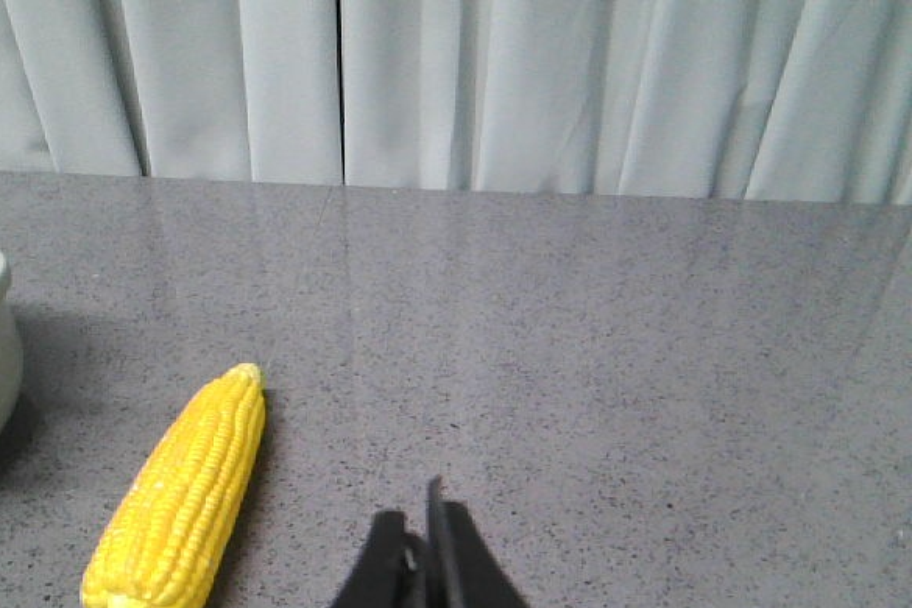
What's the spacing between the jaw tips and the bright yellow corn cob, in centimeters? No need to be exact. Reply in plain English.

The gap from the gripper tips to the bright yellow corn cob is around 23 cm.

